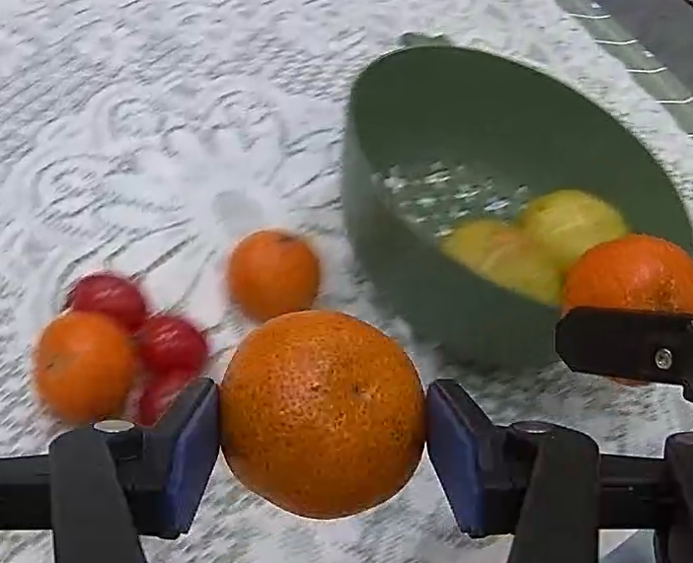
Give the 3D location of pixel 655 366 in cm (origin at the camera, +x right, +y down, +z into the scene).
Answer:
(7.6, 2.2, 17.0)

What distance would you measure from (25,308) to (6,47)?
0.22 m

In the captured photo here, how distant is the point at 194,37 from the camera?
49.4 cm

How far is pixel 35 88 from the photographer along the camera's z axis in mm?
414

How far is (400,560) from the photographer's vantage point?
0.29 meters

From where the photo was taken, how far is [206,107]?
441mm

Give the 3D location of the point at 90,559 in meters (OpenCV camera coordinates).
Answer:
(-0.027, 0.030, 0.072)

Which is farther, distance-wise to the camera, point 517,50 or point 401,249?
point 517,50

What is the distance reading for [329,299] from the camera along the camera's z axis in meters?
0.37

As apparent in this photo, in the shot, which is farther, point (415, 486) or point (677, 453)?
point (415, 486)

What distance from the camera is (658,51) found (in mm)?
1849

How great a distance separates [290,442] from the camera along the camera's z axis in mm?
138

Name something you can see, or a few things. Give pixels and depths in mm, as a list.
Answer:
- large orange [324, 410]: 139 mm
- green bowl [425, 114]: 427 mm

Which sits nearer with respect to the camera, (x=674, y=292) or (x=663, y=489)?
(x=663, y=489)

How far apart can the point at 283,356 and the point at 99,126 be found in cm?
31.1

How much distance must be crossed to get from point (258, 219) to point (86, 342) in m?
0.14

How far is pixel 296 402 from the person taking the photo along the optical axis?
14.0 cm

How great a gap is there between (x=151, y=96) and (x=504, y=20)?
377 mm
